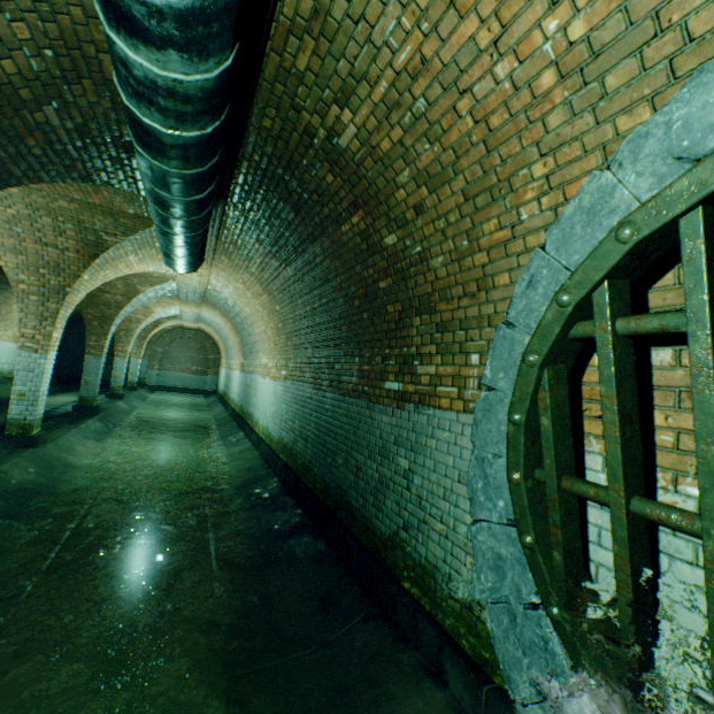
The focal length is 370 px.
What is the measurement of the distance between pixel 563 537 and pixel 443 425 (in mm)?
1428

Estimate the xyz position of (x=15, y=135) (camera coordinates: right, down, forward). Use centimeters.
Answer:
(-311, -202, 334)

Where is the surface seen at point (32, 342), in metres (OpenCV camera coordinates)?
(-6.26, -0.29, 7.08)

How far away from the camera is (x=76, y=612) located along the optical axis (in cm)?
349

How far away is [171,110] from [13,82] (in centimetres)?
197

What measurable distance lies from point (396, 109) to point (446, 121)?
1.41 feet

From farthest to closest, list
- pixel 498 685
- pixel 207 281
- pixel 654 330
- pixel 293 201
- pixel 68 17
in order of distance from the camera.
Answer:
1. pixel 207 281
2. pixel 293 201
3. pixel 68 17
4. pixel 498 685
5. pixel 654 330

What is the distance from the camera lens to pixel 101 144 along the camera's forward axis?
12.9 feet

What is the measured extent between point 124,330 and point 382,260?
16.1m

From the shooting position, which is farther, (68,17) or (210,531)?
(210,531)

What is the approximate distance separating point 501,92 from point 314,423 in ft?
16.7

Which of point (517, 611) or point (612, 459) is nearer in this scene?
point (612, 459)

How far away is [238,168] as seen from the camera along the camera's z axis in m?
4.38

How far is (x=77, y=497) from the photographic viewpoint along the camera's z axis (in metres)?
5.84

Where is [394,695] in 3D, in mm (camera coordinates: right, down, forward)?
(268, 2380, 2587)

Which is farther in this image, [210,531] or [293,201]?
[210,531]

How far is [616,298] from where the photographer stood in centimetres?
146

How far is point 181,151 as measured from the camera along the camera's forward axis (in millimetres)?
2460

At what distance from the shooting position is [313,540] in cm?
470

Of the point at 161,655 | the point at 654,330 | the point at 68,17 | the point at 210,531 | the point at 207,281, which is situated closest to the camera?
the point at 654,330

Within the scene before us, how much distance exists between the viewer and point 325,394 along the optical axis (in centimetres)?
582

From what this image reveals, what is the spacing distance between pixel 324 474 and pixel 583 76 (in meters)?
5.06

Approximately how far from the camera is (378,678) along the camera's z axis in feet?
8.97
